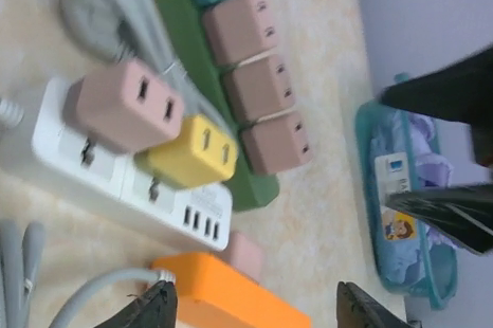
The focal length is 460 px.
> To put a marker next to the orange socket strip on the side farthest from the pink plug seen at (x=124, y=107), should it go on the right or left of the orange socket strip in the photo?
Right.
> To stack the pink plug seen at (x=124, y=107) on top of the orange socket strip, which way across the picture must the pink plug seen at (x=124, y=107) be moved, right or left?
Right.
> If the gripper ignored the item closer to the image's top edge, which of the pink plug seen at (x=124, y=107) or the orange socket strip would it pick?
The orange socket strip.
